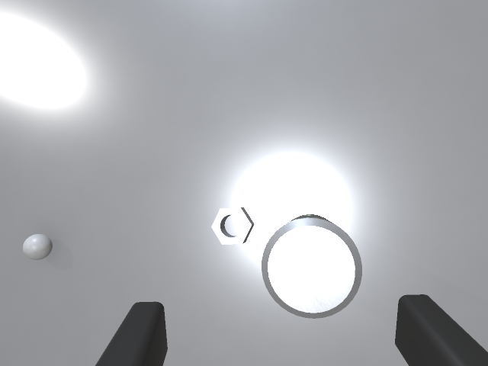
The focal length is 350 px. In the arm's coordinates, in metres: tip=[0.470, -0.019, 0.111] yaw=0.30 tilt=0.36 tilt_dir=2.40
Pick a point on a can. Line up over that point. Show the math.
Can: at (311, 267)
Spot straight below the gripper: (294, 272)
Error right in the image ≈ 0.008 m
Error up in the image ≈ 0.003 m
Image right, in the arm's axes = (cos(yaw), sin(yaw)) = (cos(0.30), sin(0.30)) = (0.955, 0.296)
Image up, in the arm's axes = (-sin(yaw), cos(yaw)) = (-0.296, 0.955)
Move = error right * image right + error up * image up = 0.008 * (0.955, 0.296) + 0.003 * (-0.296, 0.955) = (0.007, 0.005) m
New position = tip + move = (0.470, -0.019) + (0.007, 0.005) = (0.477, -0.014) m
Distance to move = sqrt(0.007^2 + 0.005^2) = 0.009 m
Lined up before the move (within 0.02 m)? 0.009 < 0.02, so yes
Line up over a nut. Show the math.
Nut: at (223, 231)
Spot straight below the gripper: (294, 272)
Error right in the image ≈ -0.070 m
Error up in the image ≈ 0.014 m
Image right, in the arm's axes = (cos(yaw), sin(yaw)) = (cos(0.30), sin(0.30)) = (0.955, 0.296)
Image up, in the arm's axes = (-sin(yaw), cos(yaw)) = (-0.296, 0.955)
Move = error right * image right + error up * image up = -0.070 * (0.955, 0.296) + 0.014 * (-0.296, 0.955) = (-0.071, -0.007) m
New position = tip + move = (0.470, -0.019) + (-0.071, -0.007) = (0.399, -0.026) m
Distance to move = sqrt((-0.071)^2 + (-0.007)^2) = 0.071 m
Lined up before the move (within 0.02 m)? 0.071 >= 0.02, so no
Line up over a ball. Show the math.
Ball: at (37, 246)
Spot straight below the gripper: (294, 272)
Error right in the image ≈ -0.252 m
Error up in the image ≈ 0.002 m
Image right, in the arm's axes = (cos(yaw), sin(yaw)) = (cos(0.30), sin(0.30)) = (0.955, 0.296)
Image up, in the arm's axes = (-sin(yaw), cos(yaw)) = (-0.296, 0.955)
Move = error right * image right + error up * image up = -0.252 * (0.955, 0.296) + 0.002 * (-0.296, 0.955) = (-0.241, -0.073) m
New position = tip + move = (0.470, -0.019) + (-0.241, -0.073) = (0.229, -0.092) m
Distance to move = sqrt((-0.241)^2 + (-0.073)^2) = 0.252 m
Lined up before the move (within 0.02 m)? 0.252 >= 0.02, so no
